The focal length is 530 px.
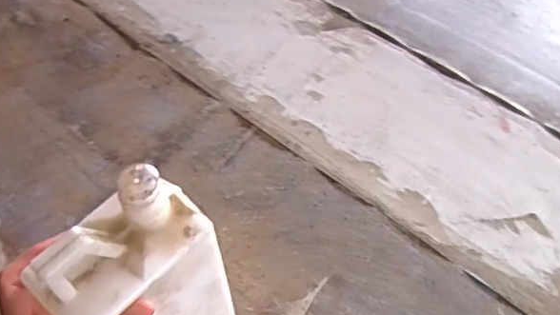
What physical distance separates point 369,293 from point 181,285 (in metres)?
0.255

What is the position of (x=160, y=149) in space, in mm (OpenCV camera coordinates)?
(-135, -8, 591)

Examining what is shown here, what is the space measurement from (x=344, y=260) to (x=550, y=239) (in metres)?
0.213

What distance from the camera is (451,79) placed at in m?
0.662

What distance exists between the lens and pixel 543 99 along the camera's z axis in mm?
649

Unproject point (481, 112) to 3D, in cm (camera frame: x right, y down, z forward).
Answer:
(23.2, -5.0, 63.6)

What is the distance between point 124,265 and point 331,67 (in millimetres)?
456

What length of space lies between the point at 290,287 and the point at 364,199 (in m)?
0.128

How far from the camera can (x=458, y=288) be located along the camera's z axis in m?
0.516

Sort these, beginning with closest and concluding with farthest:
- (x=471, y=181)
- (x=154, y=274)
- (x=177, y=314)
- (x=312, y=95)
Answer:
1. (x=154, y=274)
2. (x=177, y=314)
3. (x=471, y=181)
4. (x=312, y=95)

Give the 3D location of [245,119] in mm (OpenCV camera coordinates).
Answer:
(-42, -43, 622)

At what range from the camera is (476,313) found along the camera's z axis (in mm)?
502

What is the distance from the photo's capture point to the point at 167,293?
0.982ft

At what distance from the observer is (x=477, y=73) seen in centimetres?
67.2

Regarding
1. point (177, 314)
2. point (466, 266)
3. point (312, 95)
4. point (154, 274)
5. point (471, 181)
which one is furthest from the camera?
point (312, 95)

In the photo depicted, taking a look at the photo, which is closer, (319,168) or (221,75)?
(319,168)

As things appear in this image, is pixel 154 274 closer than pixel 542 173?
Yes

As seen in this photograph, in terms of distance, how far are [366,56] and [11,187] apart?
1.457 ft

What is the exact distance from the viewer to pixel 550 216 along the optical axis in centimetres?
56.7

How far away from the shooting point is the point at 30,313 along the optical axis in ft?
0.913

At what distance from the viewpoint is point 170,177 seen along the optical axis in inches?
22.14

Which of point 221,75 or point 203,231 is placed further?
point 221,75

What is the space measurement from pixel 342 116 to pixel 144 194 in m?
0.401
